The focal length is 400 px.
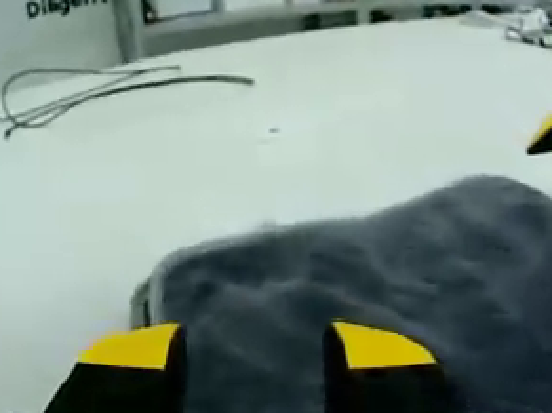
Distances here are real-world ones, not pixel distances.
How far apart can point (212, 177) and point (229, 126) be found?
134 mm

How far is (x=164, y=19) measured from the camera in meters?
2.046

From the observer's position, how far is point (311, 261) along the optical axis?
26.0cm

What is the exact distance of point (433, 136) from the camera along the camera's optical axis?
443mm

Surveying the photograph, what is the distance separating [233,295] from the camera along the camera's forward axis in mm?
235

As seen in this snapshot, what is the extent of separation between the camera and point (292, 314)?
0.224 metres

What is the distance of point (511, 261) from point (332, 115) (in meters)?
0.329

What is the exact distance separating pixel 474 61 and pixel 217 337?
0.803 meters

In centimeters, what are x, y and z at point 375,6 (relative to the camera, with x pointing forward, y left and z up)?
(257.3, -73.7, 140.2)

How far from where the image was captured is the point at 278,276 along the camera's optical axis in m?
0.250

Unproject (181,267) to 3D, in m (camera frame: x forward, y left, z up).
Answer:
(0.241, 0.057, -0.038)

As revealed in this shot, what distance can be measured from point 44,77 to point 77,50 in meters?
0.274

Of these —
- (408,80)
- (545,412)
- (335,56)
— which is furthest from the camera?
(335,56)

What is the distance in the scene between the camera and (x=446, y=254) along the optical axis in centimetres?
25.5

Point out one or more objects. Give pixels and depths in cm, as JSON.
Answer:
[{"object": "grey towel", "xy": [493, 324], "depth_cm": 20.1}, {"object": "white table", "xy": [208, 172], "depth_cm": 40.0}]

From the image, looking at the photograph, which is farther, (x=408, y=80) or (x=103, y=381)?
(x=408, y=80)

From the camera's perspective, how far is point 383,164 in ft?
1.291

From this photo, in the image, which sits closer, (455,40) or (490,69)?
(490,69)
